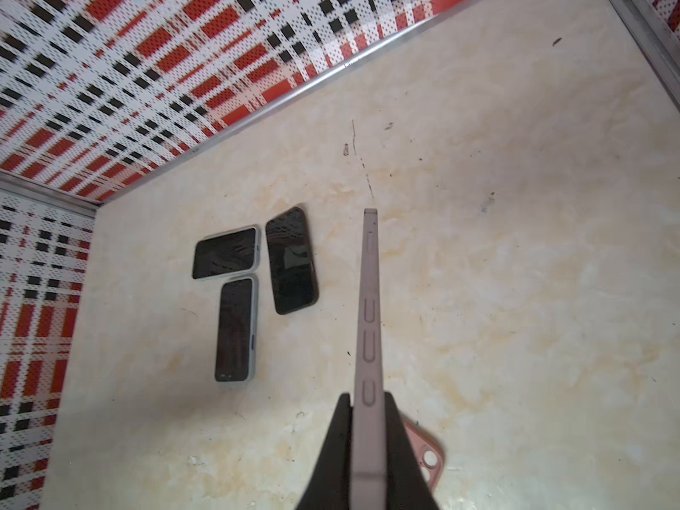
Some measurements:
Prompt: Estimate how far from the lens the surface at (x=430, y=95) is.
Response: Approx. 41.0 cm.

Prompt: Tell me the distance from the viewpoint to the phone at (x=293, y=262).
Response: Approx. 43.9 cm.

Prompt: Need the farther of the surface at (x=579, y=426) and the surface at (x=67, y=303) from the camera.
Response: The surface at (x=67, y=303).

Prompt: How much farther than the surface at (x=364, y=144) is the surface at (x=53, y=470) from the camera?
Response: Approx. 16.5 cm.

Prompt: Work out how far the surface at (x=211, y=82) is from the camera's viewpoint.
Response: Approx. 57.7 cm.

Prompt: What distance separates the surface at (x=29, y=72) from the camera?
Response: Approx. 52.1 cm.

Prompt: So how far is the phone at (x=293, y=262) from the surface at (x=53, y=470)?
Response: Approx. 64.6 cm.

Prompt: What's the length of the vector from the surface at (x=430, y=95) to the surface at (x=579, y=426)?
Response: Approx. 41.1 cm.

